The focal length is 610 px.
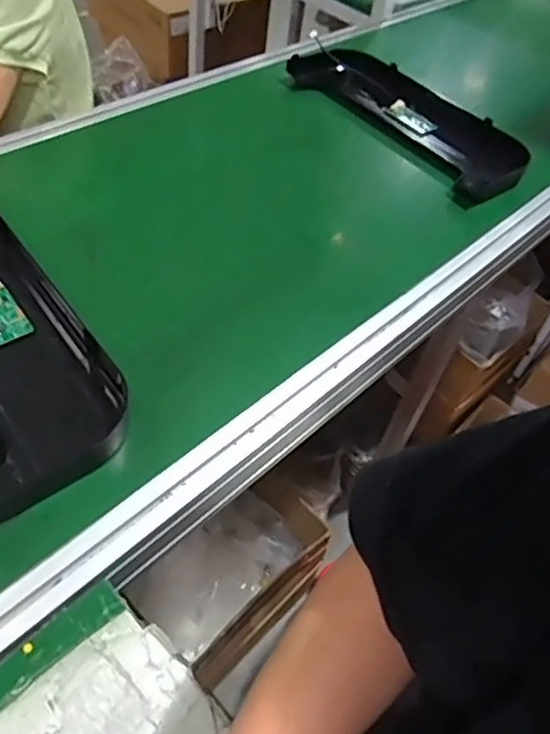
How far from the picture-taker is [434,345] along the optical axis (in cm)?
134.8

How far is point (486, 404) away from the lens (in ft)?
5.152

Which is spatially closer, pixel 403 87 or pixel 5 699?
pixel 5 699

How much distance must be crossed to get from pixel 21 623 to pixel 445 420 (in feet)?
3.724

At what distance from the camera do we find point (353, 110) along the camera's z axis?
3.685 feet

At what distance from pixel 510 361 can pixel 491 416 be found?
0.220 meters

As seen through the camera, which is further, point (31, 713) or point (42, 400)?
point (42, 400)

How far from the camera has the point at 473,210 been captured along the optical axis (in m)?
0.966

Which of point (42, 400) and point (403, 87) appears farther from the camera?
point (403, 87)

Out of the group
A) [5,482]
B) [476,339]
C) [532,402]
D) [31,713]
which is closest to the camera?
[31,713]

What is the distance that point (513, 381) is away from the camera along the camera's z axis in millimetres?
1771

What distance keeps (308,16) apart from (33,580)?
2.291m

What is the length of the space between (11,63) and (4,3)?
3.27 inches

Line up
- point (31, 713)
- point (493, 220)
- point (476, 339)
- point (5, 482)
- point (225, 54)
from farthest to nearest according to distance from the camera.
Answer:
point (225, 54) > point (476, 339) > point (493, 220) > point (5, 482) > point (31, 713)

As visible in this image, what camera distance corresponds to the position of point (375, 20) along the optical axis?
1523 millimetres

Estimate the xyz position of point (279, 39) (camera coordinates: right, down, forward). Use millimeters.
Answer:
(20, -1309, 2310)

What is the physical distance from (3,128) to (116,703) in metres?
0.961

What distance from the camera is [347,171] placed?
1.140 m

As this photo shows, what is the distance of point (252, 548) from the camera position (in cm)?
124.1

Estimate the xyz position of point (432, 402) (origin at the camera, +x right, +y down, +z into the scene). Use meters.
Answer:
(0.372, 0.079, 1.449)

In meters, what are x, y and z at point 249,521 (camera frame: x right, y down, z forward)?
(-0.051, 0.304, 1.247)

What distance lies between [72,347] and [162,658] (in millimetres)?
348

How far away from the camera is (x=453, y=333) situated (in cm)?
132.7
